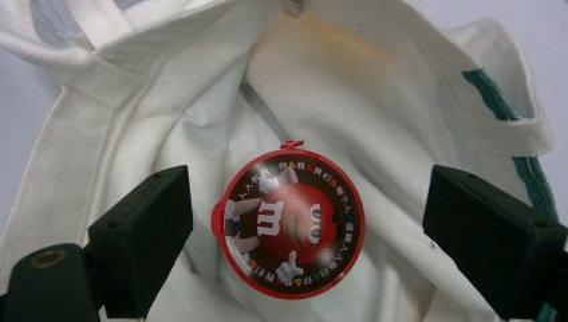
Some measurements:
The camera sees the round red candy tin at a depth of 12.3 cm.
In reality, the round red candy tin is 6.3 cm wide.
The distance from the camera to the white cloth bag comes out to 17.1 cm.
